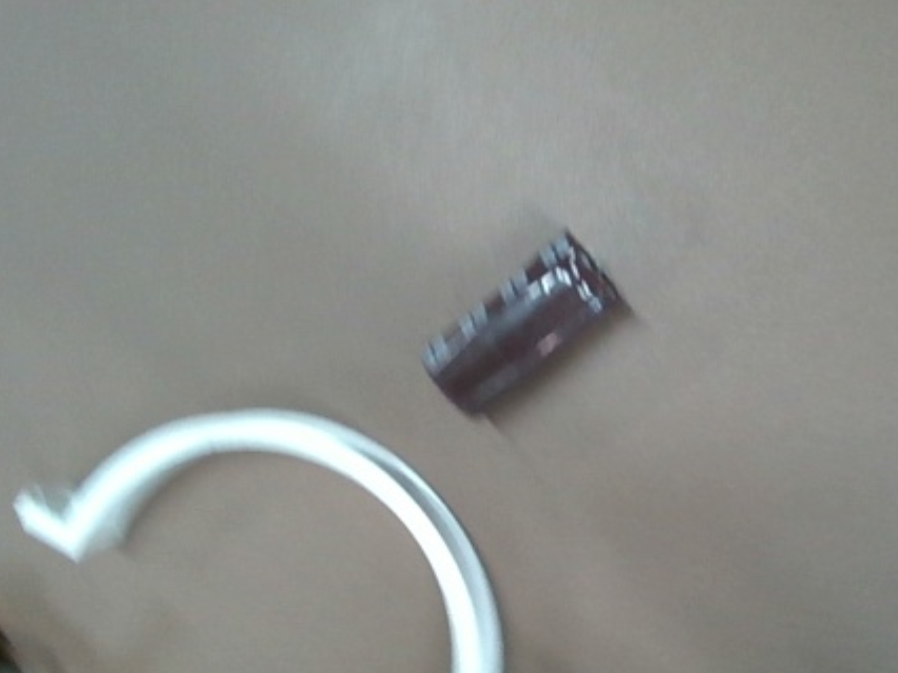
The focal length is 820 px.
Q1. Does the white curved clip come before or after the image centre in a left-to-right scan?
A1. Before

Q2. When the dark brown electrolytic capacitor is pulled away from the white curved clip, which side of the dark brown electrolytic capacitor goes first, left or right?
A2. Right

